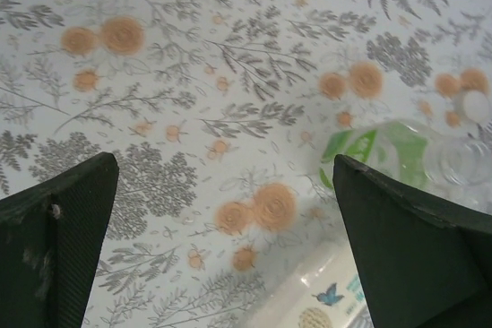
Depth reading at the labelled bottle seen at (x=323, y=302) in m? Return JSON.
Answer: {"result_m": 0.274}
Identify the one closer to the camera: the translucent green bottle seen at (x=379, y=151) or the small white round cap. Return JSON.
Answer: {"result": "translucent green bottle"}
Teleop here, how wide is the small white round cap so I can set the jaws in m? Return JSON.
Answer: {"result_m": 0.037}
